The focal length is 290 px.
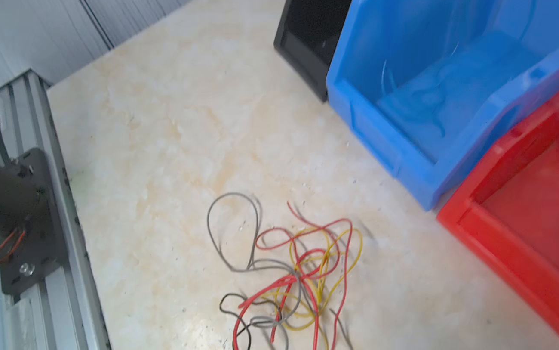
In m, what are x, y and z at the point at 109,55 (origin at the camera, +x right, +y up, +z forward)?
(-0.279, 0.180, 0.535)

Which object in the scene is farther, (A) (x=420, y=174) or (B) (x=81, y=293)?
(B) (x=81, y=293)

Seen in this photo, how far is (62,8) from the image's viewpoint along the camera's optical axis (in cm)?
53.4

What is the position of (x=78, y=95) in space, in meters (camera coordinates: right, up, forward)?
(-0.311, 0.110, 0.497)

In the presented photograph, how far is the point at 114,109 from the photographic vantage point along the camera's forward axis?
0.454 m

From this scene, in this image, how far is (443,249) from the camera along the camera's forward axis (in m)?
0.231

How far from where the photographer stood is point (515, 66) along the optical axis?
0.996 ft

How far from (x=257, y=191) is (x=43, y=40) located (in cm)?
48.4

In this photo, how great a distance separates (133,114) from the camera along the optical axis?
1.431 feet

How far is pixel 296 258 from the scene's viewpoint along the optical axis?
26.2 cm

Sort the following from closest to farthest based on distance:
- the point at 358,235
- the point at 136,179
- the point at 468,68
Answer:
the point at 358,235, the point at 468,68, the point at 136,179

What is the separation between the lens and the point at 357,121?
0.278m

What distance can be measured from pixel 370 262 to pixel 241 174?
168 mm

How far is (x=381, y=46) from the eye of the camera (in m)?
0.284

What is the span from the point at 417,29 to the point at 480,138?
158mm

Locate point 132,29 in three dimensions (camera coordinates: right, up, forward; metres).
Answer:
(-0.265, 0.241, 0.590)

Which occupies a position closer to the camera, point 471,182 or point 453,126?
point 471,182

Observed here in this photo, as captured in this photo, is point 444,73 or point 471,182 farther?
point 444,73

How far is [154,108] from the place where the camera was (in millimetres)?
432

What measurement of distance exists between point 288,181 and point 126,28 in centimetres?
46.7

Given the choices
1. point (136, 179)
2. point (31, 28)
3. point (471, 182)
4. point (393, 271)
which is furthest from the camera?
point (31, 28)

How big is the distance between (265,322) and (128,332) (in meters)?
0.137

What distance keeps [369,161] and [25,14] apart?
0.575 metres
